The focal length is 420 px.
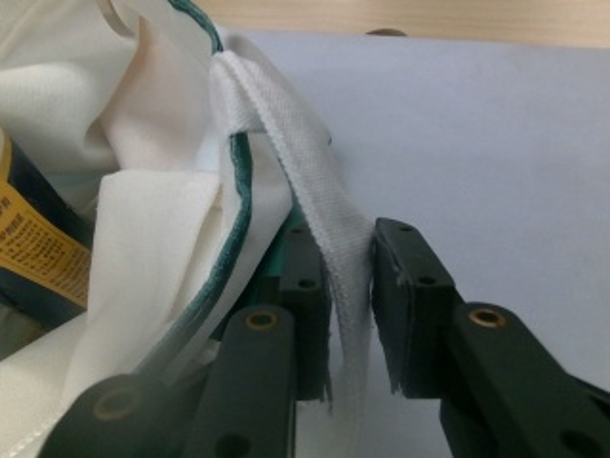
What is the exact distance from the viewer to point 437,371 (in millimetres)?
74

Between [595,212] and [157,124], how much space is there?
21.1 cm

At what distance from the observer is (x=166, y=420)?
0.054 m

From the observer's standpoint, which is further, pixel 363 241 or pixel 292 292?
pixel 363 241

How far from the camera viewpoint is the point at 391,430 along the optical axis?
6.76 inches

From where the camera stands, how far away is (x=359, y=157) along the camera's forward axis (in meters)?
0.255

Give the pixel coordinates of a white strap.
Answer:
(328, 208)

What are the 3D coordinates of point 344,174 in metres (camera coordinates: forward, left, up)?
(0.250, -0.024, 0.033)

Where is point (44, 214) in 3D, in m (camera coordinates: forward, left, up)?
(0.160, 0.100, 0.006)

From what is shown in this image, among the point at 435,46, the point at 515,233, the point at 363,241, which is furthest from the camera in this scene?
the point at 435,46

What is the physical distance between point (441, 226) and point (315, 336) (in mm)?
159

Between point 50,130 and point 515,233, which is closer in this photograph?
point 50,130

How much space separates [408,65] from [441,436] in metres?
0.237

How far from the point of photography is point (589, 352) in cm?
16.8

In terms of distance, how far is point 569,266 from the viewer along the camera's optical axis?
188mm

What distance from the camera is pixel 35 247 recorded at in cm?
15.8

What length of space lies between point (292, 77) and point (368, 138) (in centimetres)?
9.4

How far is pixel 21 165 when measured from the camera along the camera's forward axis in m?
0.152
